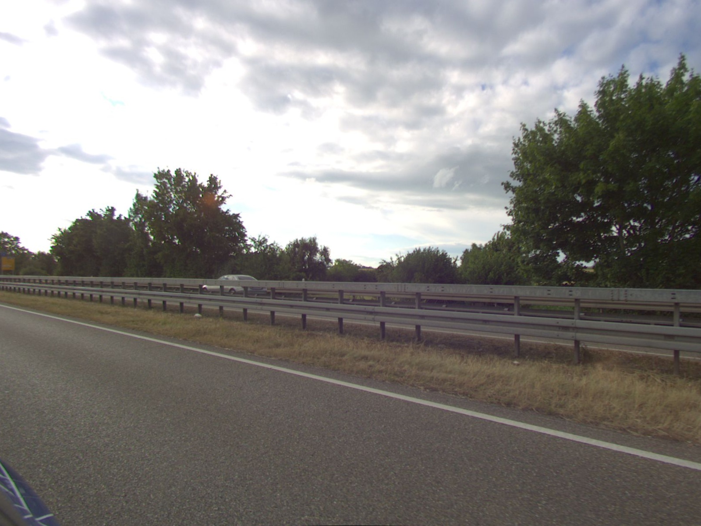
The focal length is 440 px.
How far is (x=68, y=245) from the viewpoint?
195 feet

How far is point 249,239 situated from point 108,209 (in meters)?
23.6

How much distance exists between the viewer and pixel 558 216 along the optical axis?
1780 centimetres

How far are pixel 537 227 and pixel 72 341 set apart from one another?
16967mm

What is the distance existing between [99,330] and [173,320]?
2.59 meters

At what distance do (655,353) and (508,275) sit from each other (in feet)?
87.4

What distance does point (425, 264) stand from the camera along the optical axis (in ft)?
122

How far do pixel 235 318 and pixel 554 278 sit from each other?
46.3 feet

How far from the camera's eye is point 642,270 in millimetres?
16838

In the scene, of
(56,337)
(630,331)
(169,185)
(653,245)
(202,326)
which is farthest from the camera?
(169,185)

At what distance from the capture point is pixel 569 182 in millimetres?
16015

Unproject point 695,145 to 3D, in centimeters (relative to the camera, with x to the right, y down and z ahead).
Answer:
(1117, -368, 1401)

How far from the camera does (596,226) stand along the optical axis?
1730cm

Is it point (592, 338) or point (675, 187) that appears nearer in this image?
point (592, 338)

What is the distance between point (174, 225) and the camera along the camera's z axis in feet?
121

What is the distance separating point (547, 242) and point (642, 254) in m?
3.41

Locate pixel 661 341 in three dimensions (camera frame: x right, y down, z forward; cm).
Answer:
(424, 104, 591)

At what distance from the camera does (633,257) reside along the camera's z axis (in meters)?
16.5

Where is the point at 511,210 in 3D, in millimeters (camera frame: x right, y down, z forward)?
(7082, -2263, 19223)

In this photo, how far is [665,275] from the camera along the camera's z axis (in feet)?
52.6

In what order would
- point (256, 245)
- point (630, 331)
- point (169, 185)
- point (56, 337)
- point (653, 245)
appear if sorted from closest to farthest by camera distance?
1. point (630, 331)
2. point (56, 337)
3. point (653, 245)
4. point (256, 245)
5. point (169, 185)

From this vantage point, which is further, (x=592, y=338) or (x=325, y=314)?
(x=325, y=314)

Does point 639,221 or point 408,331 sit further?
point 639,221
